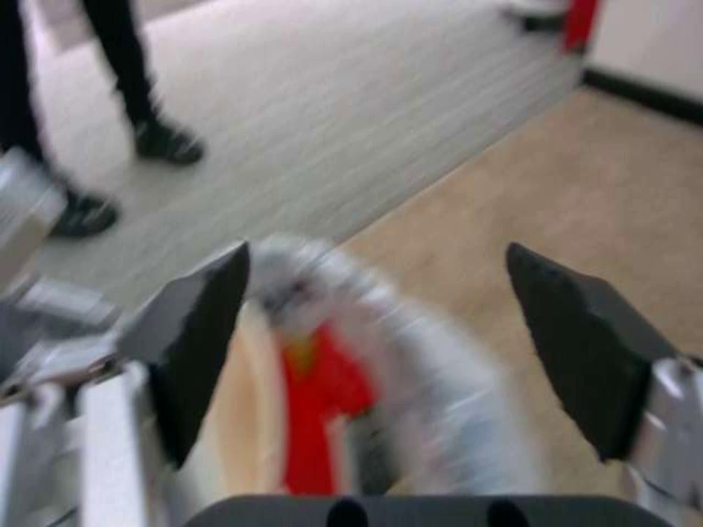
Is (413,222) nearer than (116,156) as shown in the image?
Yes

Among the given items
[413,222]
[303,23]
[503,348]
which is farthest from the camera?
[303,23]

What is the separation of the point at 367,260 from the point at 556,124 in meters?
0.61

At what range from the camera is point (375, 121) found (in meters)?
1.10

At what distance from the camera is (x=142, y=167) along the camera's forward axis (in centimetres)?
115.9

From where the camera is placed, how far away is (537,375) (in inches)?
21.01

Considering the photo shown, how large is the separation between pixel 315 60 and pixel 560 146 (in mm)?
1024

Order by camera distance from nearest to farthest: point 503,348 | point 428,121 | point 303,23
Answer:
point 503,348 → point 428,121 → point 303,23

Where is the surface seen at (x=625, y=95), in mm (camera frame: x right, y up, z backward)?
(720, 328, -911)

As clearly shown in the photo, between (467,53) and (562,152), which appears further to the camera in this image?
(467,53)

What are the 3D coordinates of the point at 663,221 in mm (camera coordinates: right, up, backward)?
(607, 59, -672)

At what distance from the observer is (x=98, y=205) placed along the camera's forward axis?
1.00 meters

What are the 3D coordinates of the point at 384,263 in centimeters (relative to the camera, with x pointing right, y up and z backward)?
(6.8, -0.2, -72.8)

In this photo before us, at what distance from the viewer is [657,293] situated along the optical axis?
58.2 centimetres

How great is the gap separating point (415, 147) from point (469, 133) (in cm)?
15.6

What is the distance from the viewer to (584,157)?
828mm

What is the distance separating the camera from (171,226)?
3.079 ft

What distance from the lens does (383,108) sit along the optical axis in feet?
3.76

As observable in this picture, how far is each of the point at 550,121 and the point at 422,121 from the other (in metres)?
0.35

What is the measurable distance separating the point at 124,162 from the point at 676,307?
150.3cm

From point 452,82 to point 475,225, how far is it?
1.951 ft

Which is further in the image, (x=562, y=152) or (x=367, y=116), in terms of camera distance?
(x=367, y=116)

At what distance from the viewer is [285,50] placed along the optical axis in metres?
1.64
